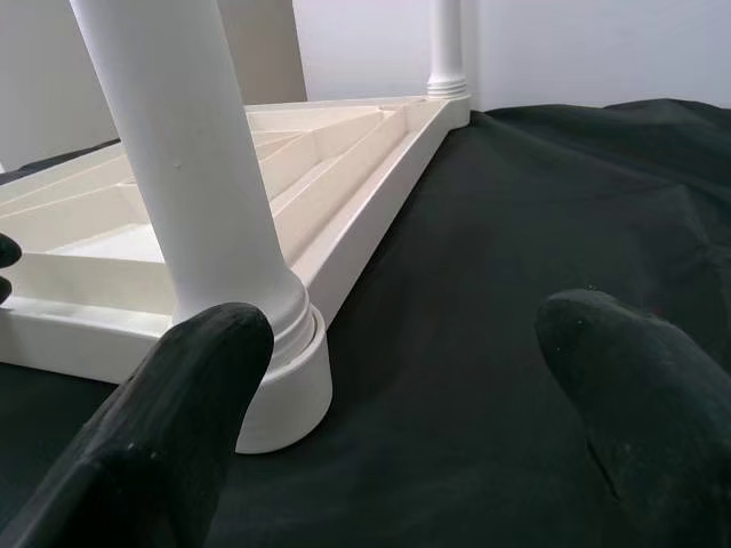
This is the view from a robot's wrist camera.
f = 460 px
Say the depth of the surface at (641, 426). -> Estimated at 6.8cm.
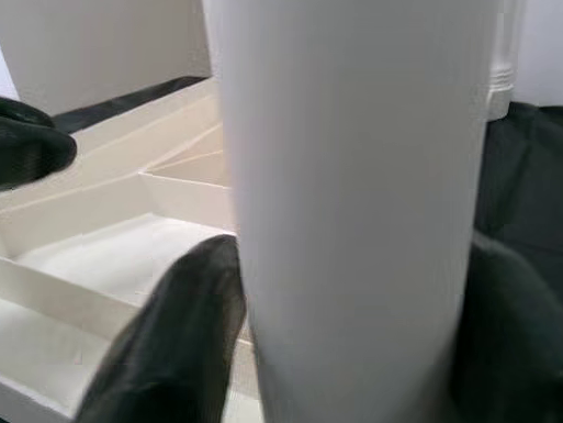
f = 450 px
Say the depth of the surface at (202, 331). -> Estimated at 6.5cm.
